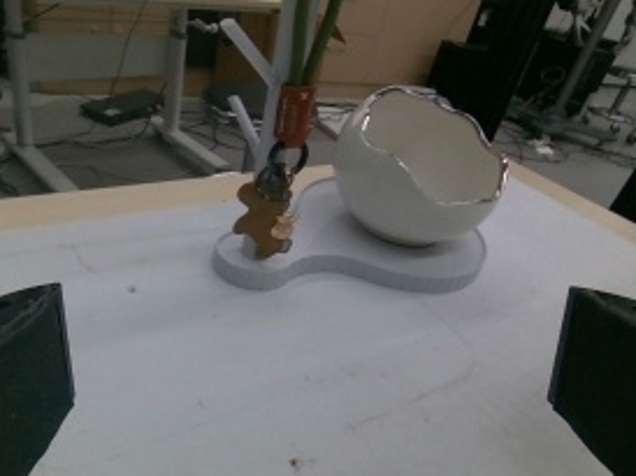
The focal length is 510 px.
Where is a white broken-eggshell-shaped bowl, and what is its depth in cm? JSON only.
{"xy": [425, 168], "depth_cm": 44.5}
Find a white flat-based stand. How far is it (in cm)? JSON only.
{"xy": [349, 263], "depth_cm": 38.2}
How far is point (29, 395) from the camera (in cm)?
7.4
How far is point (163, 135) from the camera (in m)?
2.075
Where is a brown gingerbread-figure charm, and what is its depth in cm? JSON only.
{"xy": [265, 219], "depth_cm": 33.5}
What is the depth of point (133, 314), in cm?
31.2
